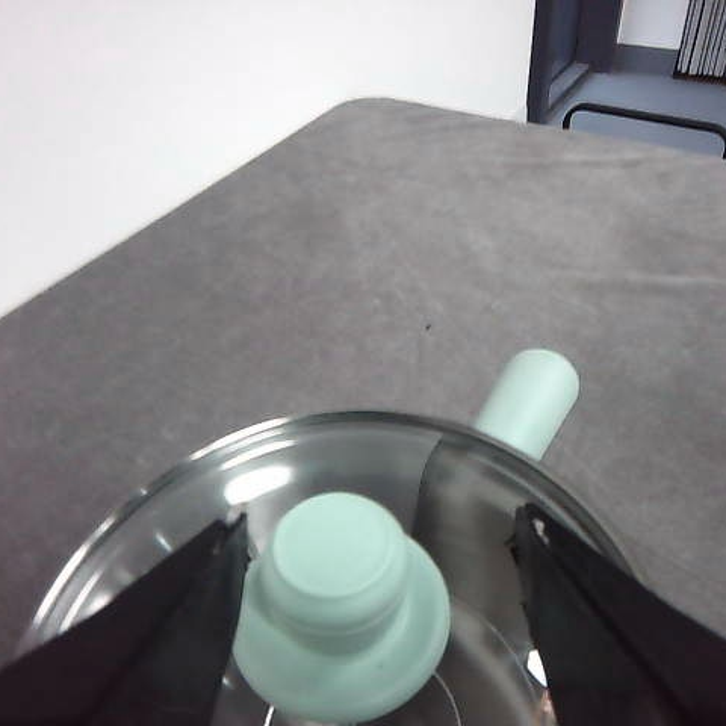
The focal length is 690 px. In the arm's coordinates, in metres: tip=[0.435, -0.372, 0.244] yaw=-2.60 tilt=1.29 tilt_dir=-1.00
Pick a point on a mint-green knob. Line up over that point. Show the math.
Mint-green knob: pixel (341, 598)
Spot straight below the gripper: (401, 622)
Error right in the image ≈ -0.011 m
Error up in the image ≈ 0.001 m
Image right, in the arm's axes = (cos(yaw), sin(yaw)) = (cos(-2.60), sin(-2.60)) = (-0.857, -0.516)
Image up, in the arm's axes = (-sin(yaw), cos(yaw)) = (0.516, -0.857)
Move = error right × image right + error up × image up = -0.011 × (-0.857, -0.516) + 0.001 × (0.516, -0.857) = (0.010, 0.005) m
Target = tip + move = (0.435, -0.372) + (0.010, 0.005) = (0.445, -0.367) m
Length of the move = √(0.010² + 0.005²) = 0.011 m
Lined up before moving (within 0.02 m)? 0.011 < 0.02, so yes
